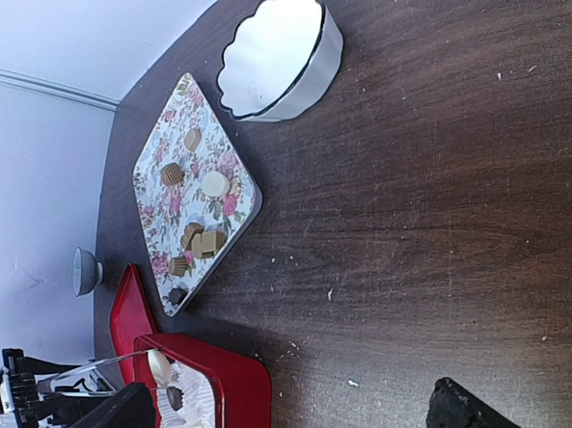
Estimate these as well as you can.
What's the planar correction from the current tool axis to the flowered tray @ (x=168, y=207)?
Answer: left 16.5 centimetres, then down 6.0 centimetres
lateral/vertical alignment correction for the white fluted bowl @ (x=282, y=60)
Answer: left 0.6 centimetres, then up 12.3 centimetres
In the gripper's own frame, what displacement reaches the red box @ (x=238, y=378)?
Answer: left 4.1 centimetres, then down 12.7 centimetres, then forward 11.8 centimetres
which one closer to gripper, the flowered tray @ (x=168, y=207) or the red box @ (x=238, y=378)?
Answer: the red box
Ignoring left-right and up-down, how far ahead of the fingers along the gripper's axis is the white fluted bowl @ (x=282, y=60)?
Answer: about 28.3 centimetres
